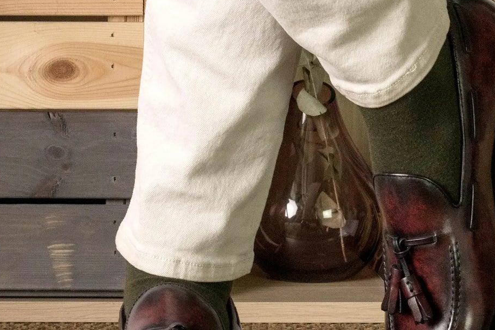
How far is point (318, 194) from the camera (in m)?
2.034
